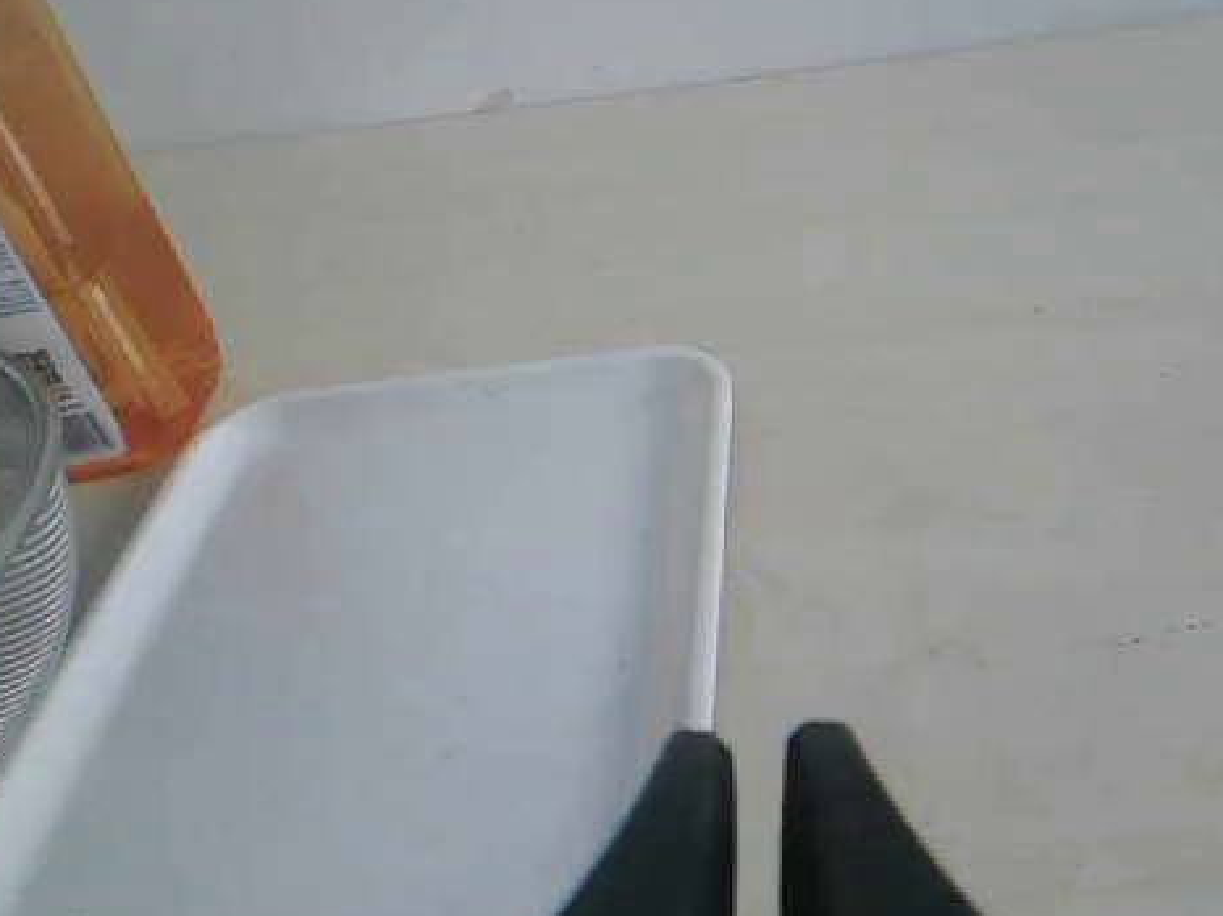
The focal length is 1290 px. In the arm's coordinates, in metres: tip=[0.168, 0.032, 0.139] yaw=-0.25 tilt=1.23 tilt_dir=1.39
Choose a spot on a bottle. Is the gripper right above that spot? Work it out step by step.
Bottle: at (53, 266)
Where the gripper would land: below the image
Gap right in the image ~ -0.241 m
Gap up in the image ~ 0.294 m
Image right, in the arm's axes = (cos(yaw), sin(yaw)) = (cos(-0.25), sin(-0.25)) = (0.969, -0.247)
Image up, in the arm's axes = (-sin(yaw), cos(yaw)) = (0.247, 0.969)
Move = gap right * image right + gap up * image up = -0.241 * (0.969, -0.247) + 0.294 * (0.247, 0.969) = (-0.161, 0.344) m
Goal = tip + move = (0.168, 0.032) + (-0.161, 0.344) = (0.007, 0.376) m
Distance to move = sqrt((-0.161)**2 + 0.344**2) = 0.380 m
Lined up (within 0.02 m)? 0.380 >= 0.02, so no
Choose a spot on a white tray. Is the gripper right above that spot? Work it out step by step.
White tray: at (389, 657)
Where the gripper would land: below the image
Gap right in the image ~ -0.135 m
Gap up in the image ~ 0.186 m
Image right, in the arm's axes = (cos(yaw), sin(yaw)) = (cos(-0.25), sin(-0.25)) = (0.969, -0.247)
Image up, in the arm's axes = (-sin(yaw), cos(yaw)) = (0.247, 0.969)
Move = gap right * image right + gap up * image up = -0.135 * (0.969, -0.247) + 0.186 * (0.247, 0.969) = (-0.085, 0.214) m
Goal = tip + move = (0.168, 0.032) + (-0.085, 0.214) = (0.083, 0.246) m
Distance to move = sqrt((-0.085)**2 + 0.214**2) = 0.230 m
Lined up (within 0.02 m)? 0.230 >= 0.02, so no
